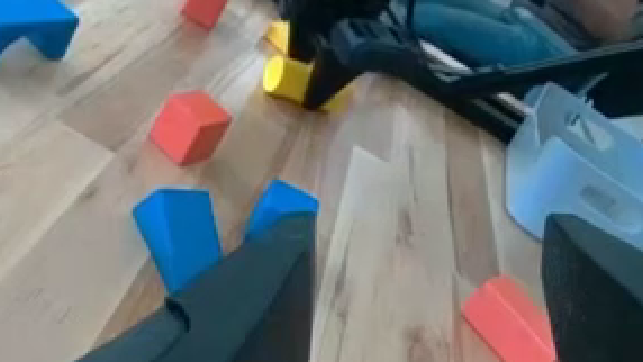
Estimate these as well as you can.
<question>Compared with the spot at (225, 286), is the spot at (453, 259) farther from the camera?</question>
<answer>yep</answer>
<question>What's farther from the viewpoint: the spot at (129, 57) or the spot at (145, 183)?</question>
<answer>The spot at (129, 57), I'd say.</answer>
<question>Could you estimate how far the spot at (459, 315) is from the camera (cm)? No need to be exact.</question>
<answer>That's 46 cm.</answer>
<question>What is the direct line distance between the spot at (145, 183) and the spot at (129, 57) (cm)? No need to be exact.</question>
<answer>Looks like 13 cm.</answer>
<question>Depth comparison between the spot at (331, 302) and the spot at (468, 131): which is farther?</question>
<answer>That's the spot at (468, 131).</answer>
